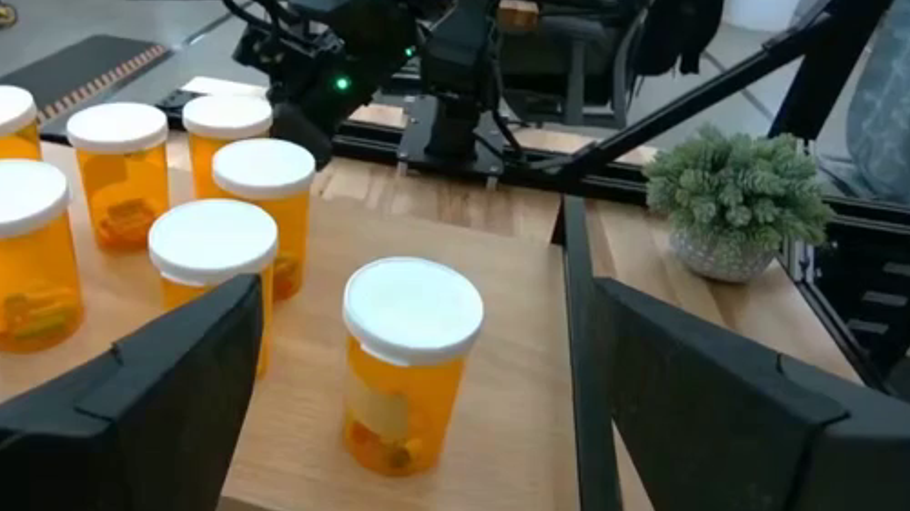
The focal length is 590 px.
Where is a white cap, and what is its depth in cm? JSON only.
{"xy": [412, 306], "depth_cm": 18.8}
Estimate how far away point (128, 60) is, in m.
3.038
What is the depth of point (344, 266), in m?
0.312
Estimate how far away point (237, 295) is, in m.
0.094
